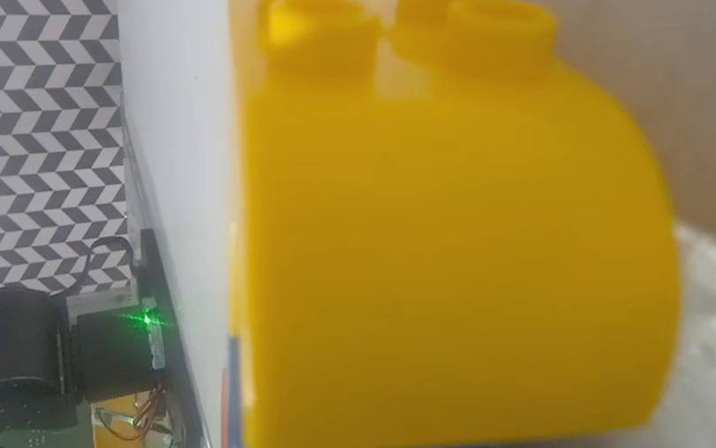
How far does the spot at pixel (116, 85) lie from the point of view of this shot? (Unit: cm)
59.6
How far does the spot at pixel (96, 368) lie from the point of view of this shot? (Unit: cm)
39.7
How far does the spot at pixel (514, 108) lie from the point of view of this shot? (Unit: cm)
5.6
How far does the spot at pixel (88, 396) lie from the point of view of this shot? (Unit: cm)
39.7
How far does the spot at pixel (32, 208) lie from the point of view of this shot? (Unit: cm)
64.2
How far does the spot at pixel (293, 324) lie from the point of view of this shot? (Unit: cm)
4.9
